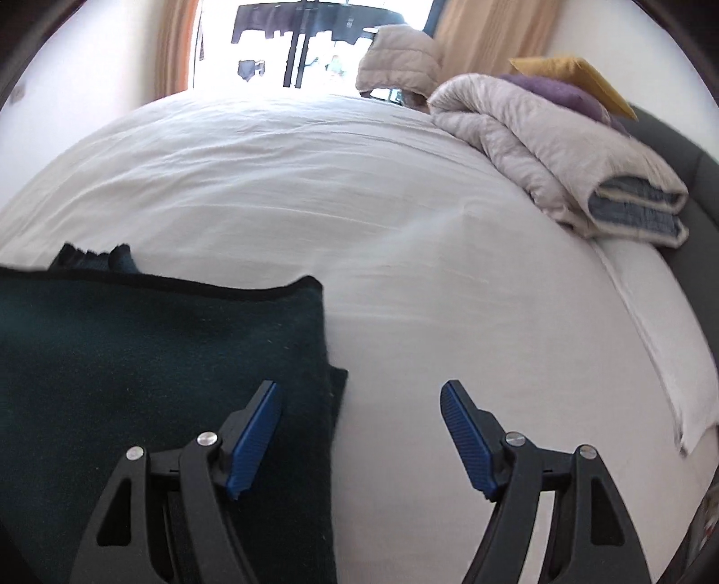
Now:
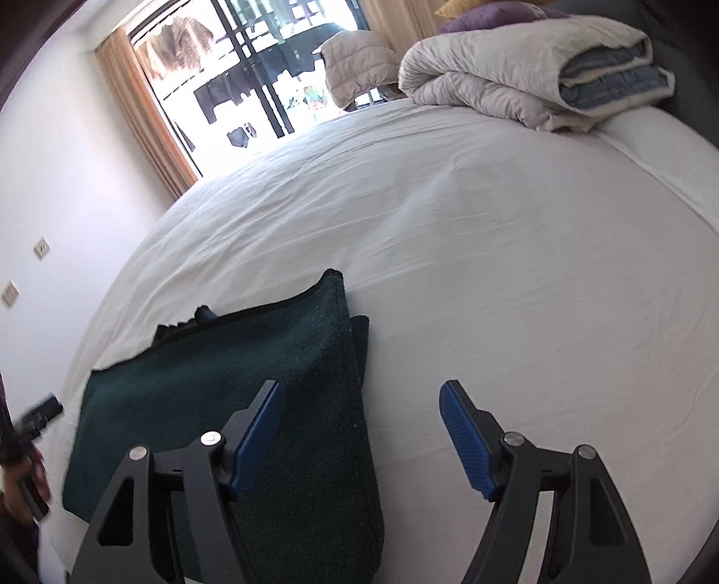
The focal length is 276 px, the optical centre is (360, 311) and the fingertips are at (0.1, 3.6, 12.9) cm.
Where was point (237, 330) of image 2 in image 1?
[157, 306]
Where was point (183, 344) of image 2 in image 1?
[83, 291]
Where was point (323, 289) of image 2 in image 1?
[294, 303]
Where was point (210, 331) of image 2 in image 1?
[122, 289]
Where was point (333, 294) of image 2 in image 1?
[311, 321]
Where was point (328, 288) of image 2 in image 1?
[303, 307]
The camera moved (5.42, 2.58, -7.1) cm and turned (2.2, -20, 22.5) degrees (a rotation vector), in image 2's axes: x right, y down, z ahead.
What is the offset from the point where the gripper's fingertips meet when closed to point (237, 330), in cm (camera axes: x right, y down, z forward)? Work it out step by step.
Match in image 1: (157, 306)
Lens distortion: too large to triangulate
Estimated depth ≈ 26.2 cm
Right of the camera ≈ -12.6 cm
Down from the camera ≈ 2.0 cm
From the fingertips = (right, down, depth) - fingertips = (-12.6, 2.0, 26.2) - (0.1, 3.6, 12.9) = (-12.7, -1.6, 13.3) cm
Would closing now pinch that exact spot? no
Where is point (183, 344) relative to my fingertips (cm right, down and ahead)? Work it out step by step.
Match in image 1: (83, 291)
Lens distortion: too large to triangulate
Estimated depth ≈ 27.6 cm
Right of the camera ≈ -20.9 cm
Down from the camera ≈ 3.9 cm
From the fingertips = (right, down, depth) - fingertips = (-20.9, 3.9, 27.6) - (0.1, 3.6, 12.9) = (-21.0, 0.3, 14.7) cm
Would closing now pinch that exact spot? no
